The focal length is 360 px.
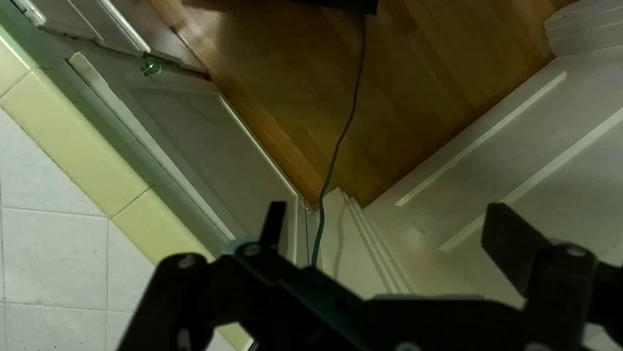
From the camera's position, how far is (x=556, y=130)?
866 mm

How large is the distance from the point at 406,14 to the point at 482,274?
863 mm

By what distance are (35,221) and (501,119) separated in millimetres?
1158

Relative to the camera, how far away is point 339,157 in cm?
123.5

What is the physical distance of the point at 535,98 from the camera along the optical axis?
1090 mm

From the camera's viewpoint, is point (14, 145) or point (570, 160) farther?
point (570, 160)

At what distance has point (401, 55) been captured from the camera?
1.181 meters

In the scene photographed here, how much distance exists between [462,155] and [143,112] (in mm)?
903

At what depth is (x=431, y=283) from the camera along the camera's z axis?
0.692 m

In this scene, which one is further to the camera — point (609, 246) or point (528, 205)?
point (528, 205)

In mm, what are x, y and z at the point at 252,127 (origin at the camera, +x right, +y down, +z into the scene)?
(-196, -158, 1210)

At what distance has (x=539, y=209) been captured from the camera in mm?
674

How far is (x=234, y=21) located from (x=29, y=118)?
2.926 ft

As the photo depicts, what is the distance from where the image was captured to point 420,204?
1013mm

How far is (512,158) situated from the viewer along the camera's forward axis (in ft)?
2.937

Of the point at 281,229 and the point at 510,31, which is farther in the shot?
the point at 510,31

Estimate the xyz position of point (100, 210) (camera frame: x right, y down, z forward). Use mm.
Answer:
(-219, 36, 383)

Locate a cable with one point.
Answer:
(354,108)
